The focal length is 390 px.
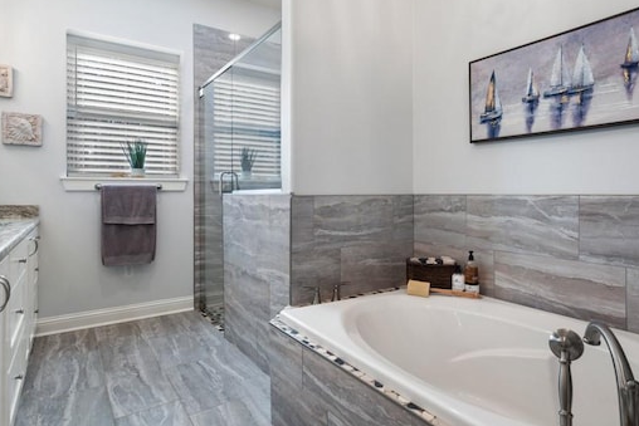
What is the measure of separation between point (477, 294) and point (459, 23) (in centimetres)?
142

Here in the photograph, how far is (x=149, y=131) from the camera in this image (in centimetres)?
337

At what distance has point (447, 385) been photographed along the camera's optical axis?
1672 mm

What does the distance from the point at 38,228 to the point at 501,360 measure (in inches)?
122

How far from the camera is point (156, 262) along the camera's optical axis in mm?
3397

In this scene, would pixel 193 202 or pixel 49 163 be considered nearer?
pixel 49 163

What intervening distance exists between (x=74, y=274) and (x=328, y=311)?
2.34 m

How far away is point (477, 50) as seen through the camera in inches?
75.9

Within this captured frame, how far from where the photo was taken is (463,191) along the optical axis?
2.05 metres

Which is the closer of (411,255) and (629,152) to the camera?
(629,152)

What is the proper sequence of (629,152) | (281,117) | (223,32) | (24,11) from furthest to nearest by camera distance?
1. (223,32)
2. (24,11)
3. (281,117)
4. (629,152)

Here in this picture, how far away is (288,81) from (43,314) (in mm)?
2617

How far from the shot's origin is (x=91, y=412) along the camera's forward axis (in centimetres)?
199

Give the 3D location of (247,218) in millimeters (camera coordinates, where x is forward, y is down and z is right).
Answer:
(2446, 28, -449)

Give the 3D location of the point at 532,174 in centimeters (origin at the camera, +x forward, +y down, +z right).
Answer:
(172, -18, 97)

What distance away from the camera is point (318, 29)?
1972 millimetres

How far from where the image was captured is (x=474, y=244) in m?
1.99

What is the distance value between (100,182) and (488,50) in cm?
292

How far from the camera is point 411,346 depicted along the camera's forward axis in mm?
1759

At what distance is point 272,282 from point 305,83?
1.07 metres

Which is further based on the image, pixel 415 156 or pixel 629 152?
pixel 415 156

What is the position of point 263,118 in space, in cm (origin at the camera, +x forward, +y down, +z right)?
(244, -60, -35)

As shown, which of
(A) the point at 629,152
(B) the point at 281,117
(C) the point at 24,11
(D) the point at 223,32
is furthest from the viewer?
(D) the point at 223,32
